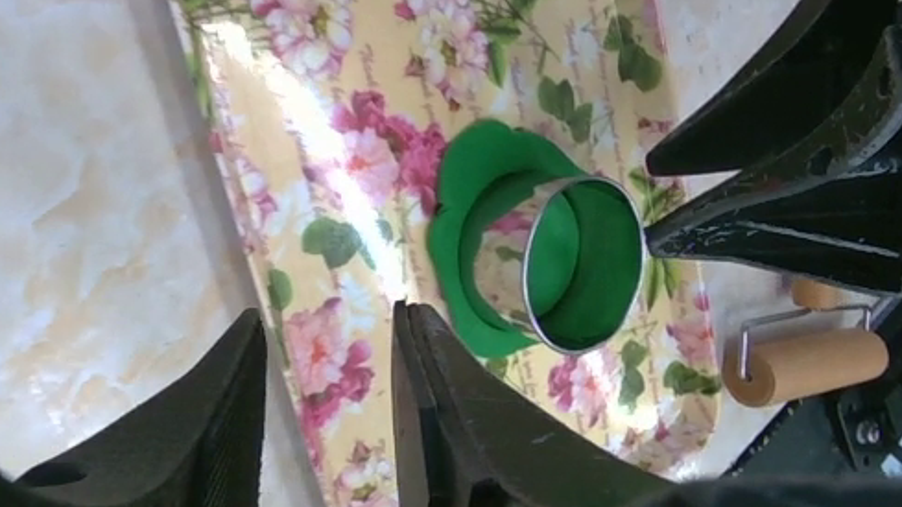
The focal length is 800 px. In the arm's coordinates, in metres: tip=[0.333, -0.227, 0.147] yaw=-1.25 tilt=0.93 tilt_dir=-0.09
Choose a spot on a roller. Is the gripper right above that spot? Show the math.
Roller: pixel (829, 360)
Going straight down, the gripper lands at: (154, 263)
Gap right in the image ≈ 0.355 m
Gap up in the image ≈ -0.064 m
Image right, in the arm's axes = (cos(yaw), sin(yaw)) = (cos(-1.25), sin(-1.25)) = (0.315, -0.949)
Image up, in the arm's axes = (-sin(yaw), cos(yaw)) = (0.949, 0.315)
Move = gap right · image right + gap up · image up = 0.355 · (0.315, -0.949) + (-0.064) · (0.949, 0.315) = (0.051, -0.357) m
Target = tip + move = (0.333, -0.227) + (0.051, -0.357) = (0.384, -0.584) m
Length of the move = √(0.051² + (-0.357)²) = 0.361 m
Lined up (within 0.02 m)? 0.361 ≥ 0.02, so no
